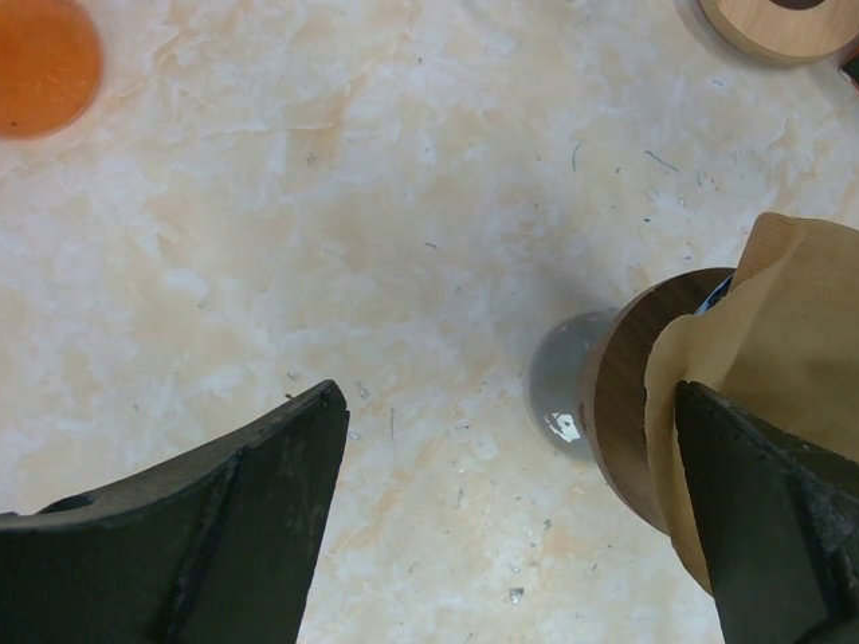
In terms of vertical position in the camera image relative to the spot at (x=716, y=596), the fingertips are further up.
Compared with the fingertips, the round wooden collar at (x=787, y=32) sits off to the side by 168 mm to the right.
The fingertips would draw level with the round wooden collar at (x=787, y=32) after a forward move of 279 mm.
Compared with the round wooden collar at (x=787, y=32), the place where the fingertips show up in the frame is lower.
